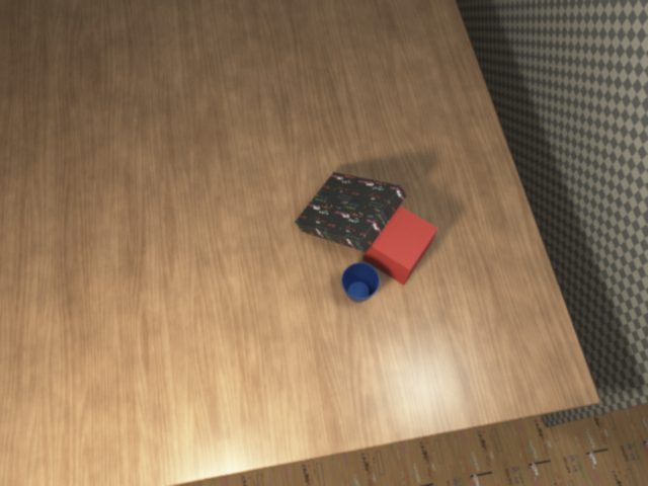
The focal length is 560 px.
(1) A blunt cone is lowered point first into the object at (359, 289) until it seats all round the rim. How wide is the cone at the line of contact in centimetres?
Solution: around 6 cm
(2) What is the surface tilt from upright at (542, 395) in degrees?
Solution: around 90°
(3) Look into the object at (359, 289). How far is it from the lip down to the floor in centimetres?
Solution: around 6 cm
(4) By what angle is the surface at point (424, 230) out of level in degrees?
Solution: around 0°
